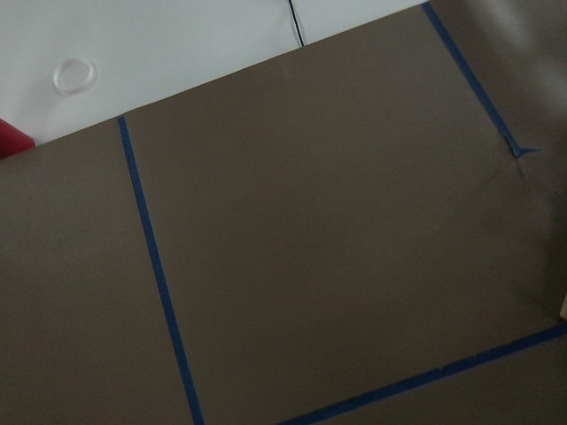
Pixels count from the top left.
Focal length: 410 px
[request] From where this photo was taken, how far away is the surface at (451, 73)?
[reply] about 0.468 metres
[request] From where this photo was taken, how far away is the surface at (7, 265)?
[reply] about 0.472 metres
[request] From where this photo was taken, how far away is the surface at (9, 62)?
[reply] about 0.668 metres
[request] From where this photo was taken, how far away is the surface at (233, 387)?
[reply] about 0.405 metres
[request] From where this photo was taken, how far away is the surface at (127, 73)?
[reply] about 0.636 metres
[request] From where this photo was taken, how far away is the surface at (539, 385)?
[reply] about 0.369 metres
